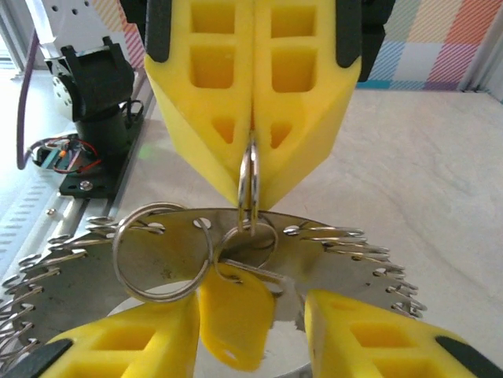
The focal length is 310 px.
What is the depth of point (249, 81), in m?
0.069
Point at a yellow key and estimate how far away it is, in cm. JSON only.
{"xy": [236, 310], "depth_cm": 9.2}
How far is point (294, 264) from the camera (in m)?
0.088
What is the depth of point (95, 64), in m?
0.347
